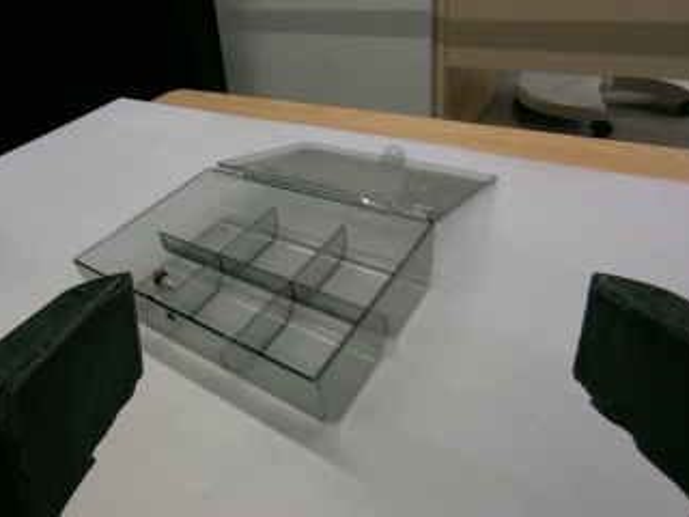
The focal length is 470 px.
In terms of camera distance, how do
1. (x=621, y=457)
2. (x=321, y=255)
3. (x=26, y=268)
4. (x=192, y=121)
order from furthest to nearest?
(x=192, y=121)
(x=26, y=268)
(x=321, y=255)
(x=621, y=457)

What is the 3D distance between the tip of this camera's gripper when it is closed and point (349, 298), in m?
0.174

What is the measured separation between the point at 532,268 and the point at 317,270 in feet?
0.434

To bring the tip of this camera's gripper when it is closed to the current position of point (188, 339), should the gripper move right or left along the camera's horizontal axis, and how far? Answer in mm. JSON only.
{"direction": "left", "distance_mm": 85}

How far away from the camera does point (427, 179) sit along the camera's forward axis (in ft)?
1.247

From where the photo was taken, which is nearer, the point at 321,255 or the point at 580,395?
the point at 580,395

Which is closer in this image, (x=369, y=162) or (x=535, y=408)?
(x=535, y=408)

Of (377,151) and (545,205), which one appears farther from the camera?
(377,151)

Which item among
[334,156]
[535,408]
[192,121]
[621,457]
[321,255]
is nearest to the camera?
[621,457]

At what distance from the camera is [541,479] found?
0.644 ft

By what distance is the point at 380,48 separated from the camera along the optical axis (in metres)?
1.177

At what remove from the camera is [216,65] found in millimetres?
1321

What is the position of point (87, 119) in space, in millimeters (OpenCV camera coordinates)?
(-341, -184, 594)

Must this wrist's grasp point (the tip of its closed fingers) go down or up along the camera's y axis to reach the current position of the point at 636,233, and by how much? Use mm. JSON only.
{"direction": "up", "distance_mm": 24}

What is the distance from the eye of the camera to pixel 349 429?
0.721ft

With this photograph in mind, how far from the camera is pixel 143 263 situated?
1.033 ft

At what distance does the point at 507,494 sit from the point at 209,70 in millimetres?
1368

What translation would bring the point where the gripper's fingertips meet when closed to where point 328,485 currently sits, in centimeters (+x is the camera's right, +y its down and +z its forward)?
(-0.8, 8.9, 8.7)

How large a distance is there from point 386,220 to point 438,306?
0.059 metres

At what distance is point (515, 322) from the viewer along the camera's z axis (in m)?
0.262

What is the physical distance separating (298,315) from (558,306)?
5.79 inches

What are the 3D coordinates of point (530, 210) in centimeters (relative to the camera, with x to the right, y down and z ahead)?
(13.2, -3.5, 34.2)

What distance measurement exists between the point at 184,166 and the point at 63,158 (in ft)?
0.552

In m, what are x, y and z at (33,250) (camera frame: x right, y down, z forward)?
(-0.254, -0.006, 0.363)

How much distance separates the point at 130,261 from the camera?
30.5 centimetres

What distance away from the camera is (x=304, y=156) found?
17.00 inches

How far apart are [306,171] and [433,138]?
0.502ft
